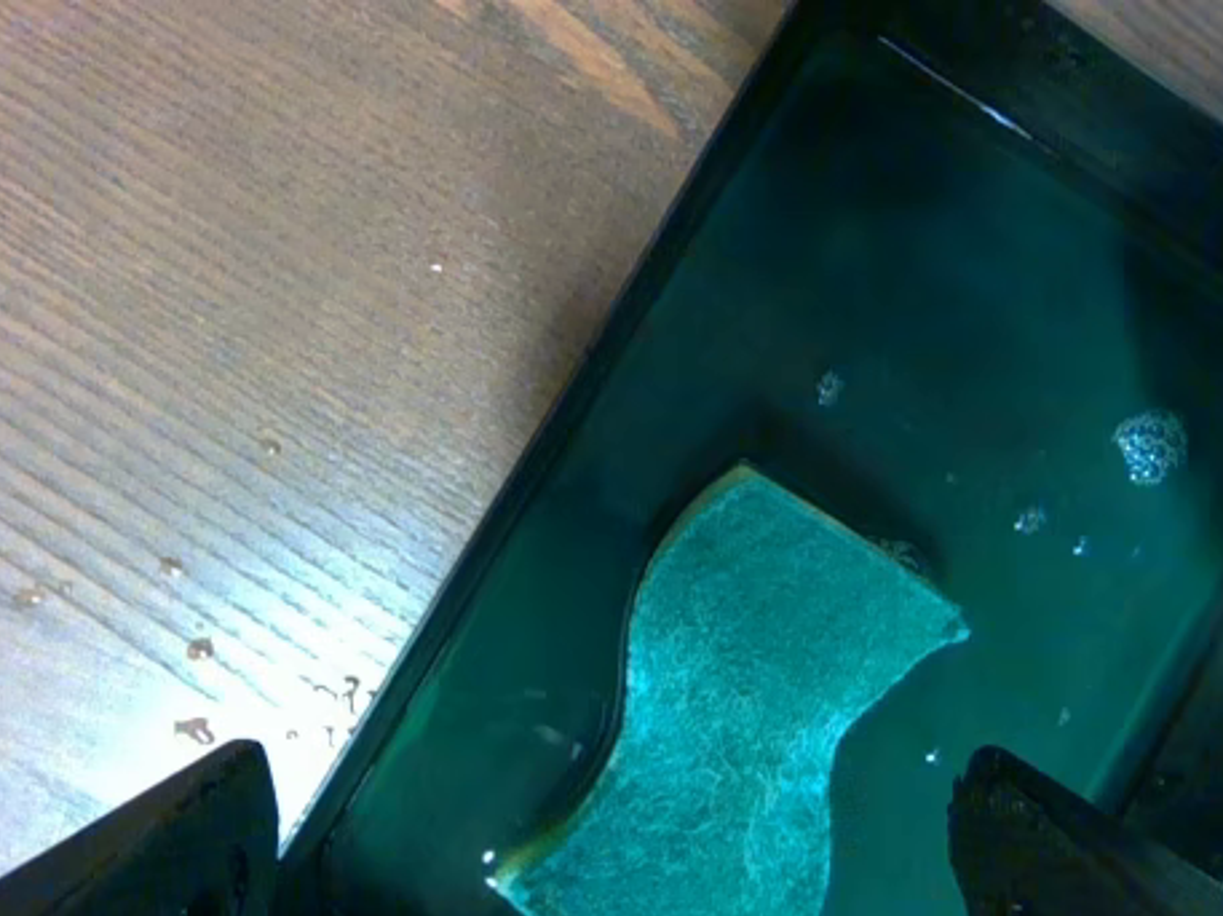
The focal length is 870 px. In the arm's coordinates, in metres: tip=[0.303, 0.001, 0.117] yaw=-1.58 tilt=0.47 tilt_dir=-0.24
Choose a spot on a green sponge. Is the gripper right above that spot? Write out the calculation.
Green sponge: pixel (785, 620)
Where the gripper would land: (556, 614)
Gap right in the picture ≈ 0.050 m
Gap up in the picture ≈ 0.003 m
Picture right, in the arm's axes = (cos(yaw), sin(yaw)) = (cos(-1.58), sin(-1.58)) = (-0.009, -1.000)
Picture up, in the arm's axes = (-sin(yaw), cos(yaw)) = (1.000, -0.009)
Move = gap right · picture right + gap up · picture up = 0.050 · (-0.009, -1.000) + 0.003 · (1.000, -0.009) = (0.003, -0.050) m
Goal = tip + move = (0.303, 0.001) + (0.003, -0.050) = (0.306, -0.049) m
Length of the move = √(0.003² + (-0.050)²) = 0.050 m
Lined up (within 0.02 m)? 0.050 ≥ 0.02, so no
